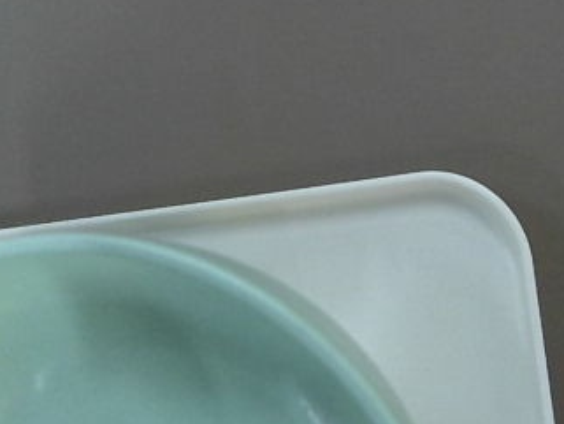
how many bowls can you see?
just one

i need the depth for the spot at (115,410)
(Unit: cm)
Approx. 21.8 cm

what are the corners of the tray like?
the corner in view is smoothly rounded.

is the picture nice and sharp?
no, it's a bit soft and blurry

